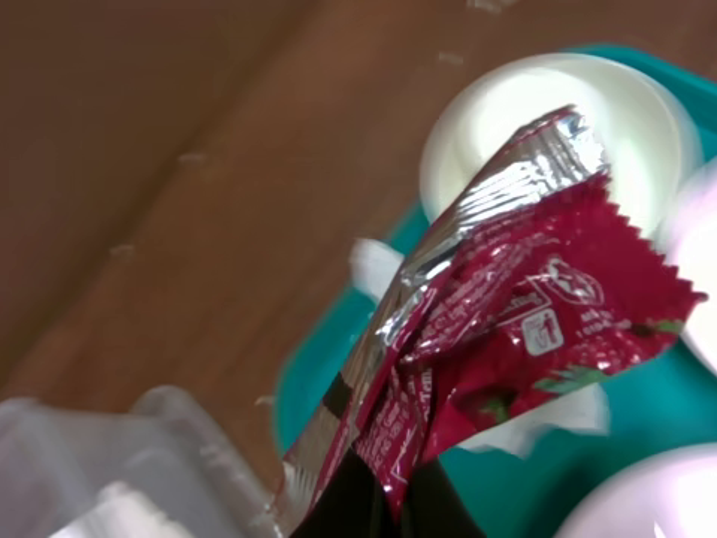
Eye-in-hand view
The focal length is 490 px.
* **the red wrapper located at (513, 313) / the surface at (127, 32) distance (m):** 0.34
* **the red wrapper located at (513, 313) depth from viewpoint (m):** 0.08
* **the surface at (147, 455) or the surface at (695, 414) in front:** surface at (695, 414)
